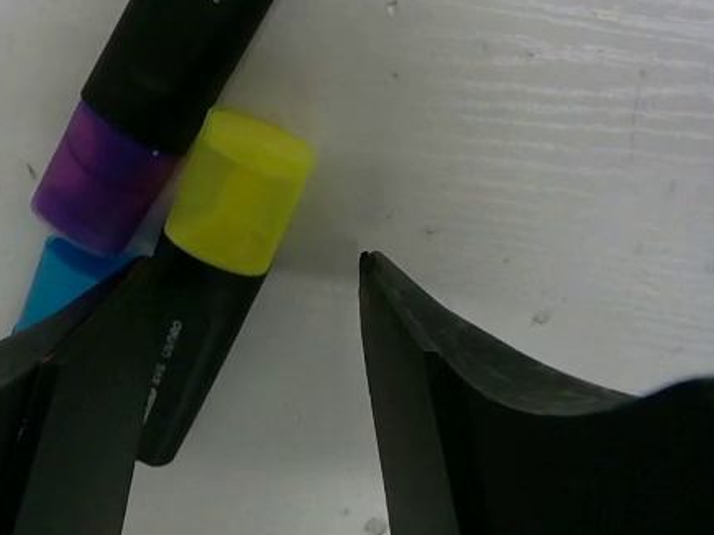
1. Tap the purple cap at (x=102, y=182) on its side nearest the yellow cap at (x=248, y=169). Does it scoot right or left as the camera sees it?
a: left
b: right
a
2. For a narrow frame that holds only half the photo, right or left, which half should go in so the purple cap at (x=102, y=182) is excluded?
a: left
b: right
b
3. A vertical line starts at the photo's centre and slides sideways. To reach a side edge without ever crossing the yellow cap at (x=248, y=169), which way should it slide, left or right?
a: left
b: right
b
